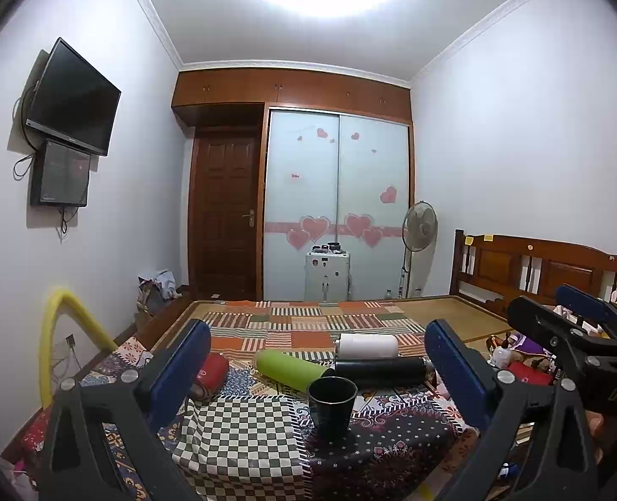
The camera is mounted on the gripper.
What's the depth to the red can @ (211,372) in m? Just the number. 0.424
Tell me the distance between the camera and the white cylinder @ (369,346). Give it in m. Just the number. 0.515
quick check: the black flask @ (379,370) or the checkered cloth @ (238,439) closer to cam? checkered cloth
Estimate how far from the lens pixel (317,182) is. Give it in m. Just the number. 2.400
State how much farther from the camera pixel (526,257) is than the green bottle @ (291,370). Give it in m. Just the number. 0.646
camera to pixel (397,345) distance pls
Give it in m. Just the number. 0.517
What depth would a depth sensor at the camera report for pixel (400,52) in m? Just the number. 1.777
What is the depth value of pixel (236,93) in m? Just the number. 2.160
